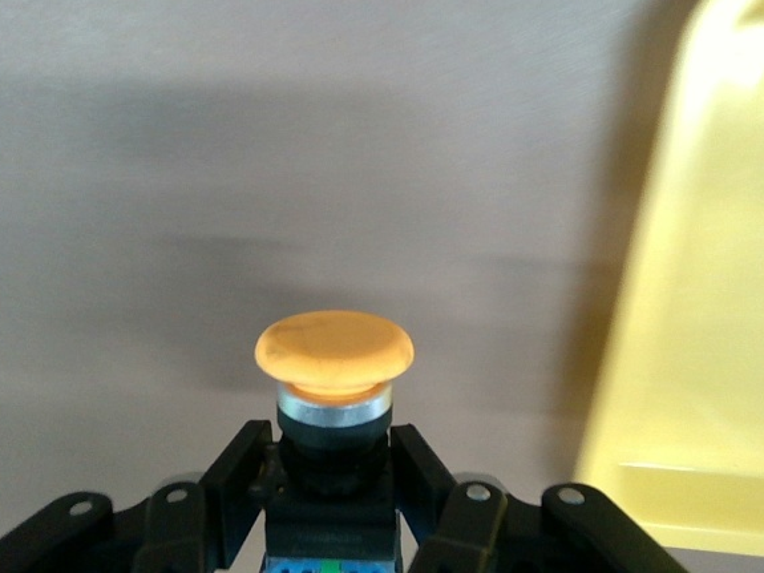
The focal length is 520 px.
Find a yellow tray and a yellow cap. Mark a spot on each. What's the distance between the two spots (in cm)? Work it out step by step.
Yellow tray: at (686, 440), depth ~ 26.6 cm
Yellow cap: at (334, 356), depth ~ 12.4 cm
Offset in the image plane ~ 18.9 cm
Depth offset = 26.6 - 12.4 = 14.2 cm
Straight-line distance = sqrt(offset in the image plane**2 + depth offset**2) = sqrt(18.9**2 + 14.2**2) = 23.6 cm
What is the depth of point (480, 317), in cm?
24.7
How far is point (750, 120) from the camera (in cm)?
21.3
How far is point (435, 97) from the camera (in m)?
0.22
